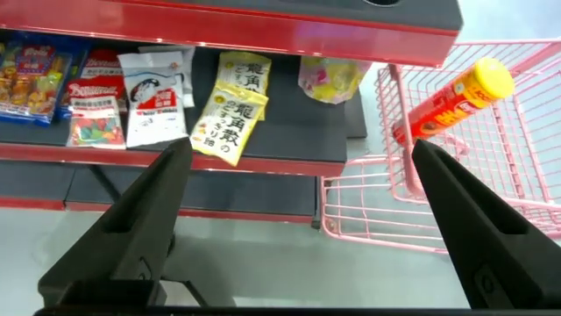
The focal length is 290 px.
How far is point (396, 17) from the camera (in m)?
0.290
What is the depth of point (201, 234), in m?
1.091
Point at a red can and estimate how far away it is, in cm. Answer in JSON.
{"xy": [456, 96], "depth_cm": 46.3}
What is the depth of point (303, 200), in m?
1.056
